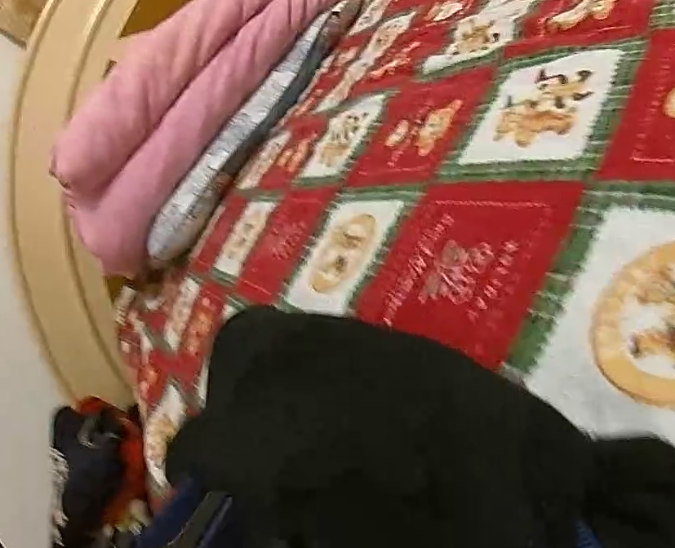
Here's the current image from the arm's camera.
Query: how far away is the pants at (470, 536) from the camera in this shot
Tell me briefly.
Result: Estimated at 117 mm.
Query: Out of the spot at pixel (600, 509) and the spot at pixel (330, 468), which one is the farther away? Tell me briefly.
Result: Looks like the spot at pixel (330, 468).
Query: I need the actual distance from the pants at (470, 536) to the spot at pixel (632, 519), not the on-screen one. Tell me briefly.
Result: 45 mm
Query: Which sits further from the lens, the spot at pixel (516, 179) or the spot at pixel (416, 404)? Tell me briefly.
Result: The more distant is the spot at pixel (516, 179).
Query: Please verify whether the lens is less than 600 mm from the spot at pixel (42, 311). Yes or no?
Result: No
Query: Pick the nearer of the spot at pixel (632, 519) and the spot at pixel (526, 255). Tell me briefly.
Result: The spot at pixel (632, 519) is nearer the lens.
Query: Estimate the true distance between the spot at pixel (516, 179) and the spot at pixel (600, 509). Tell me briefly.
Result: My estimate is 137 mm.
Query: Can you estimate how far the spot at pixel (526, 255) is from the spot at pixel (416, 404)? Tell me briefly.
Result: My estimate is 65 mm.
